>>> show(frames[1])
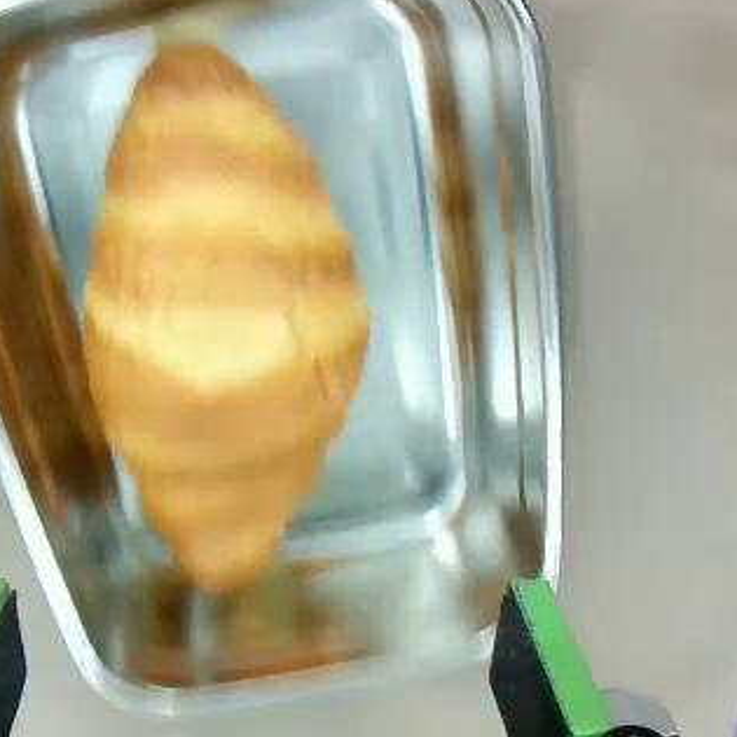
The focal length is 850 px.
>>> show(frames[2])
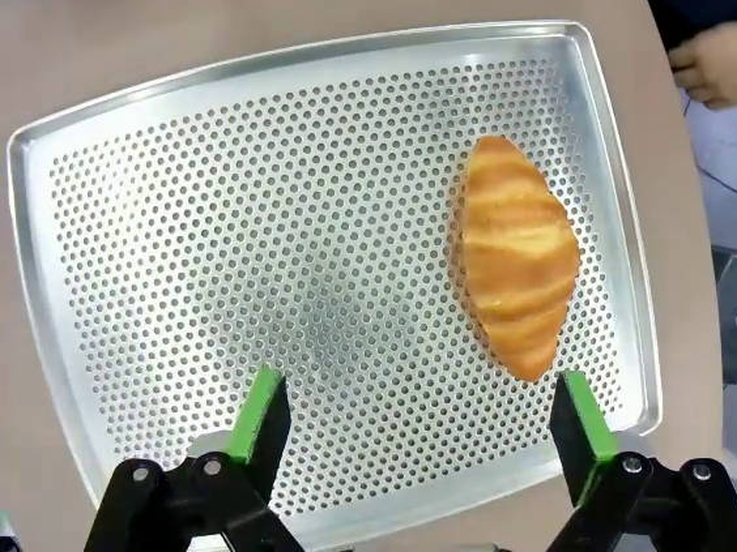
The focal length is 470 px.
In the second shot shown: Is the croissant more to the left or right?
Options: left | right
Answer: right
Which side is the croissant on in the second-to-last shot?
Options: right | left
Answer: left
